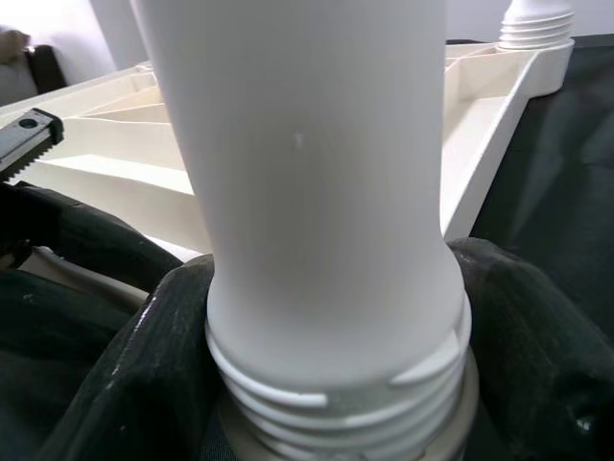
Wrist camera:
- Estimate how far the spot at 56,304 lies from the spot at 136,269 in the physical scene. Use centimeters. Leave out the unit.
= 2.8
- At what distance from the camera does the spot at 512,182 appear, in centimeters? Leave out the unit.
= 22.5
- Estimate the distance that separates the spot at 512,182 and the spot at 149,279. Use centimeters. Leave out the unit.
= 20.2
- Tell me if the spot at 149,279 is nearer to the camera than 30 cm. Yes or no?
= Yes
